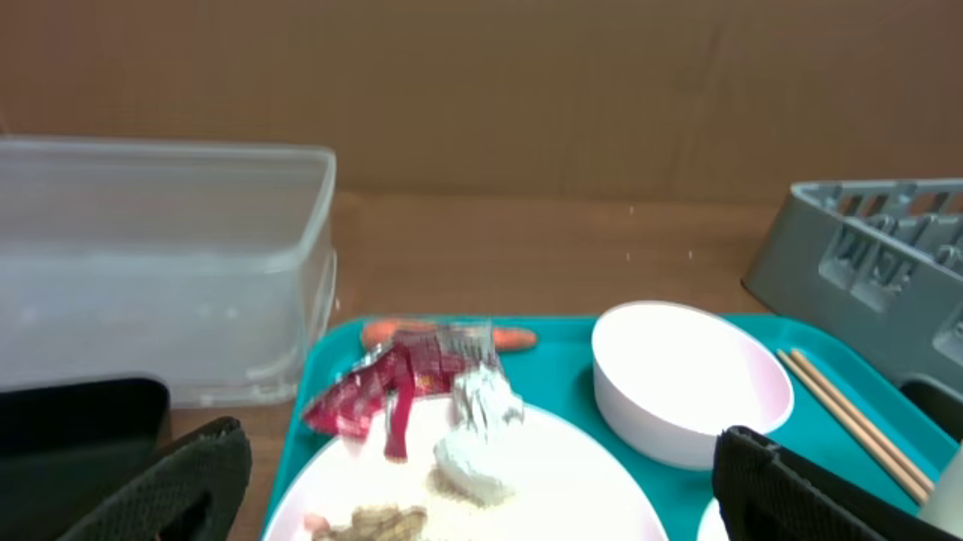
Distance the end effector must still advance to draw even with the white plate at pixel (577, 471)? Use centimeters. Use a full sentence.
Counting only the direction the gripper points, the white plate at pixel (577, 471) is ahead of the jaw tips by 12.2cm.
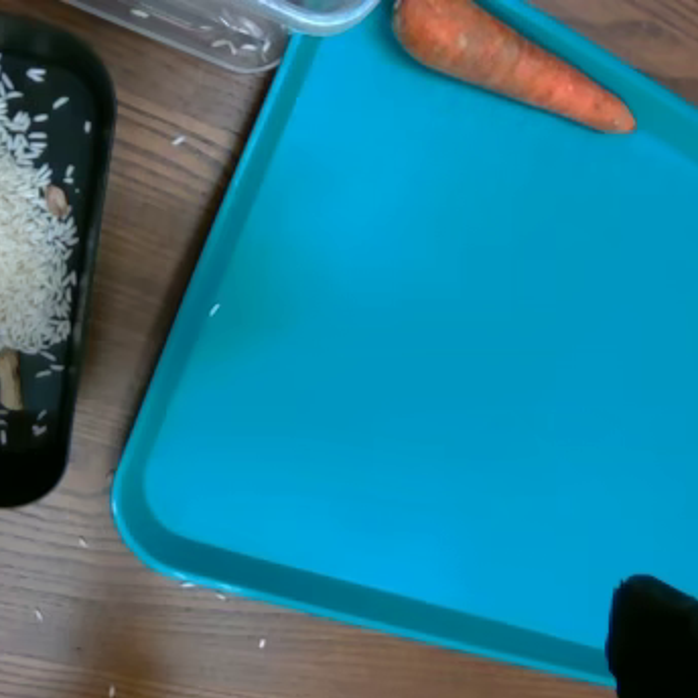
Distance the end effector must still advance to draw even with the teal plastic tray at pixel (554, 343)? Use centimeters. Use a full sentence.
Counting only the direction the gripper points, the teal plastic tray at pixel (554, 343) is ahead of the jaw tips by 24.0cm.
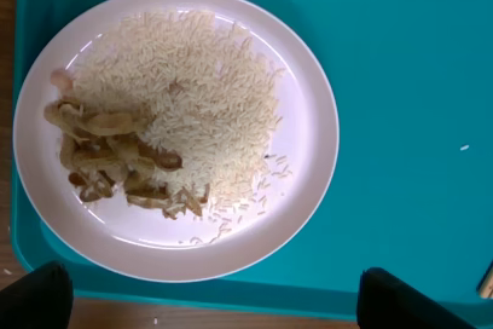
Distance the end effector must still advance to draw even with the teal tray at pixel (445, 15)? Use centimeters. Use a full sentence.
Counting only the direction the gripper points, the teal tray at pixel (445, 15) is ahead of the jaw tips by 16.9cm.
